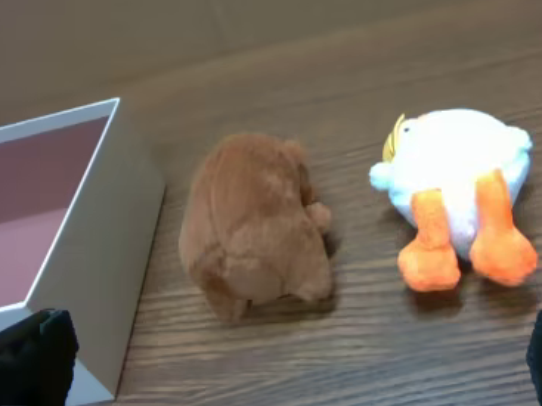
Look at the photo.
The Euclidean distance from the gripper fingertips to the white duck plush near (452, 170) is 19 cm.
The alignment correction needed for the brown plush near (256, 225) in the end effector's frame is 2 cm to the left and 7 cm down.
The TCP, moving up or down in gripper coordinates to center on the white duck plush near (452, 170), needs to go 4 cm down.
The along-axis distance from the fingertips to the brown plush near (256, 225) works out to 15 cm.
